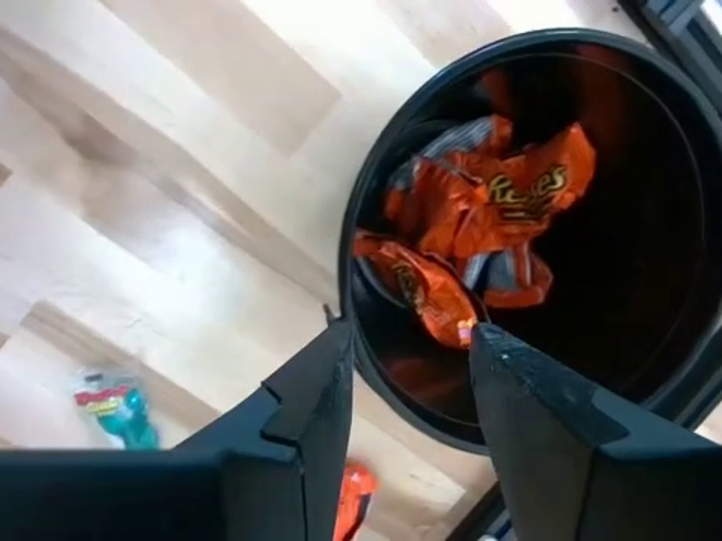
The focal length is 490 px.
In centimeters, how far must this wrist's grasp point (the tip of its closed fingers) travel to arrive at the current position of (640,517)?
6.0

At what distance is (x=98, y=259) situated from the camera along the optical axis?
0.25 metres

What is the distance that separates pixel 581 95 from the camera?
190mm

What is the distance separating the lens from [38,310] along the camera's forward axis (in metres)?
0.25

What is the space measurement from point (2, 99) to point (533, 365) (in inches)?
10.23

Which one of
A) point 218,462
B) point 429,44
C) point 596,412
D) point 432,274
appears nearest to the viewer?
point 218,462

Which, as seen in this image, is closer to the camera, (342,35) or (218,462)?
(218,462)

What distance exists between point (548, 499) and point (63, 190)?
251 millimetres

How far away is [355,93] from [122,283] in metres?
0.15

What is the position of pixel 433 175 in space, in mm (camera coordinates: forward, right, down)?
(206, 31, -40)

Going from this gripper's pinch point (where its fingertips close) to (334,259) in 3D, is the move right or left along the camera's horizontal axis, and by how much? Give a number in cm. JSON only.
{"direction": "left", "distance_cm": 2.8}

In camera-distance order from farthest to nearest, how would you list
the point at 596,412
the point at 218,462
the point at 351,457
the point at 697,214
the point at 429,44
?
the point at 351,457 > the point at 429,44 > the point at 697,214 > the point at 596,412 > the point at 218,462

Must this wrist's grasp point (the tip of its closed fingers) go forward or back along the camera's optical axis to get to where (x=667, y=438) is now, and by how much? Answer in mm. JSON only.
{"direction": "back", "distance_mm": 49}

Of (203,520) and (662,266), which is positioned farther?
(662,266)

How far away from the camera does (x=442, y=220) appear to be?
0.739 feet

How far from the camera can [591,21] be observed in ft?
0.85

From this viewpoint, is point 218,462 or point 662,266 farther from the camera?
point 662,266

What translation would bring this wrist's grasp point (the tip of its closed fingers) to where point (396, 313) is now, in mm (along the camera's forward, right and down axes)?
(152, 5, 5)

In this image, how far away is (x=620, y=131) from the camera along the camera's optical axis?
19.6 cm

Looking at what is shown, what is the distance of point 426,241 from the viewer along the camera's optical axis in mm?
232

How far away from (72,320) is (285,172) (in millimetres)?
132

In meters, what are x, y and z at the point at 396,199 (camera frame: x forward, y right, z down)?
(0.235, 0.017, -0.034)

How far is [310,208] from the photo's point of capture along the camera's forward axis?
25.9cm

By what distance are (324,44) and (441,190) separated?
0.329 feet

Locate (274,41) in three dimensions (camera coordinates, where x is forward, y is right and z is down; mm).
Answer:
(239, -42, -112)

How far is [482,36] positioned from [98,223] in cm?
21.7

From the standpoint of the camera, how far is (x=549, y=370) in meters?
0.08
